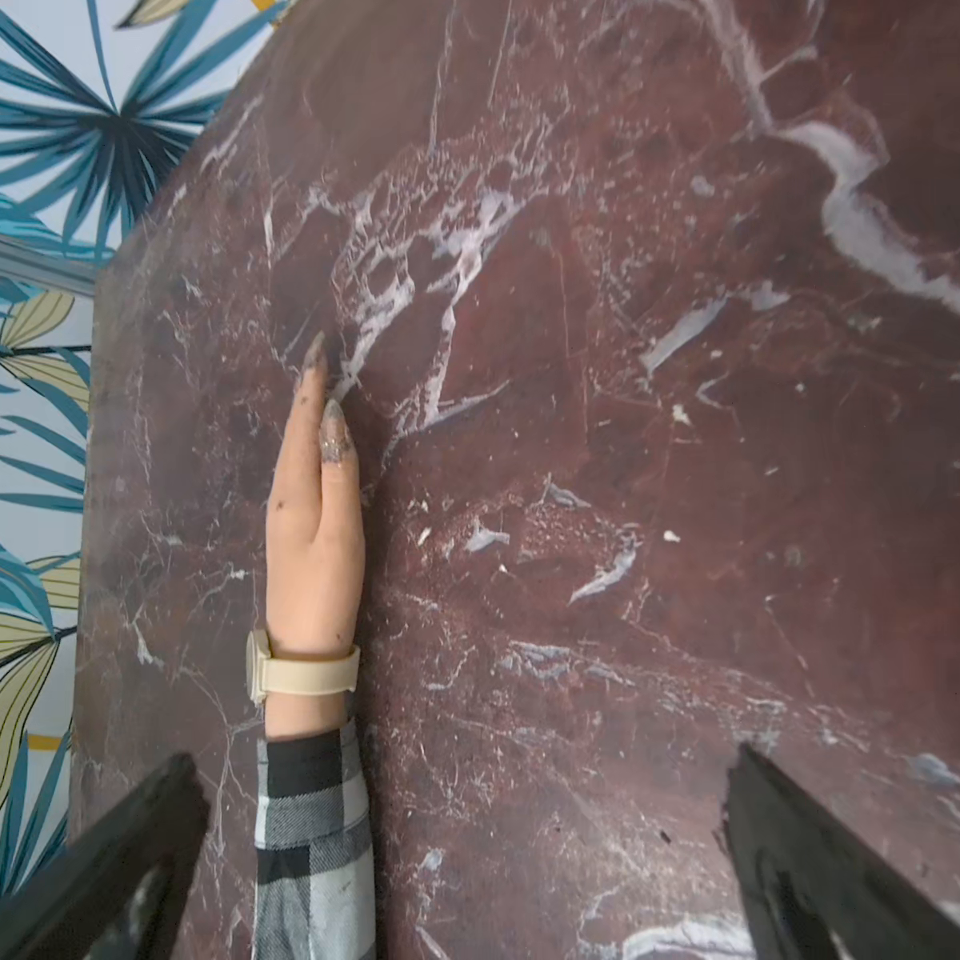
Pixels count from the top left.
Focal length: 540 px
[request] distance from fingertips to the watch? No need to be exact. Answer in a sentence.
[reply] The watch is 7 in away.
